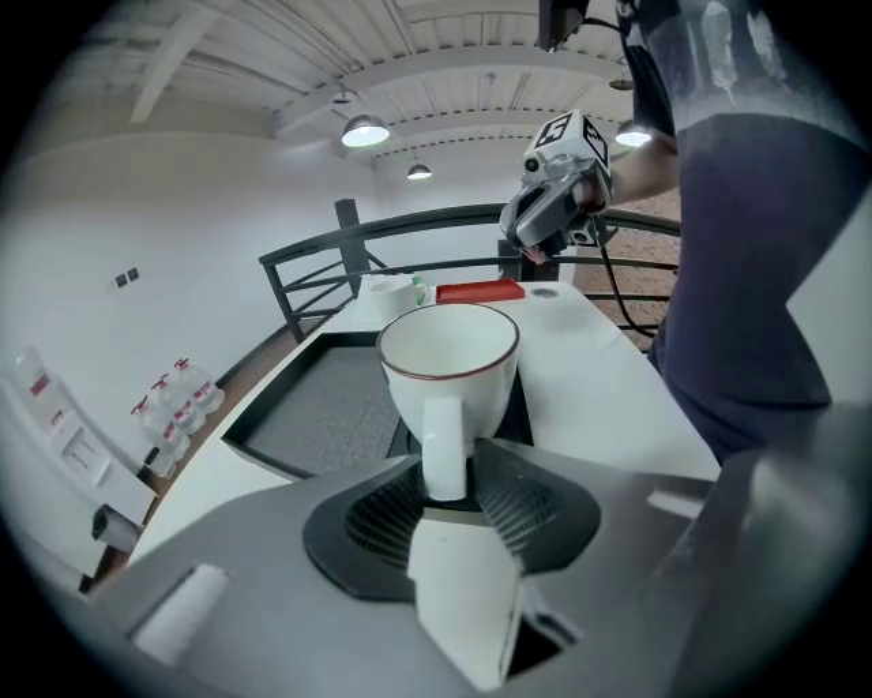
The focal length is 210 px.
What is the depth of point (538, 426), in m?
0.175
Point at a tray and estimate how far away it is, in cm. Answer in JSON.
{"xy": [324, 415], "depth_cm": 20.4}
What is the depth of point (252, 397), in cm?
24.8
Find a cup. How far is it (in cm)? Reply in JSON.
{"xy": [395, 296], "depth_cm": 32.4}
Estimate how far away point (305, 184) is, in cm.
234.8
